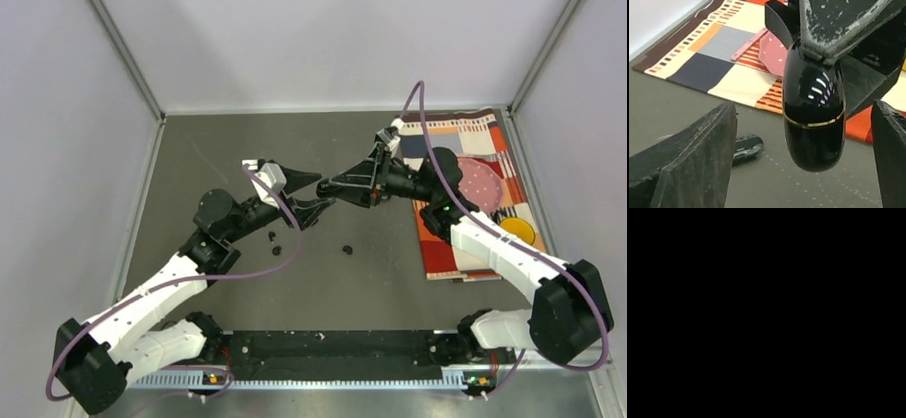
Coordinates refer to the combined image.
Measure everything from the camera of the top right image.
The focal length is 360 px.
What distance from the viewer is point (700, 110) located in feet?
2.007

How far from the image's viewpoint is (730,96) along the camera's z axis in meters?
0.623

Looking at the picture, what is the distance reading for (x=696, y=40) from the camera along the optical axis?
29.59 inches

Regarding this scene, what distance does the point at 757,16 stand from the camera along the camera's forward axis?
79.2 cm

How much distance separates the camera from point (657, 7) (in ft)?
2.581

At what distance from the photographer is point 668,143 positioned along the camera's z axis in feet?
0.339

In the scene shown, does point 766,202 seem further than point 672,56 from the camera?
No

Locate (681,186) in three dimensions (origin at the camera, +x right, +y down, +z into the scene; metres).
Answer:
(-0.020, 0.019, 0.089)

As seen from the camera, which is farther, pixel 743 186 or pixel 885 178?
pixel 743 186

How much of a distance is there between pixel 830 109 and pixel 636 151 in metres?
0.497

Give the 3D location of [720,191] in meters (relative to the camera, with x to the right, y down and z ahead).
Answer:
(-0.016, 0.029, 0.128)

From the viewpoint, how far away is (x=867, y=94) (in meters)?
0.187

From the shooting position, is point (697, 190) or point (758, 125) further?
point (758, 125)

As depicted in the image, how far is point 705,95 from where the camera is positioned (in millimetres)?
636

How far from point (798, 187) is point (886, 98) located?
213 mm

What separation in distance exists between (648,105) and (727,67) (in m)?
0.150

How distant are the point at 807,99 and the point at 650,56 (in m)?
0.658
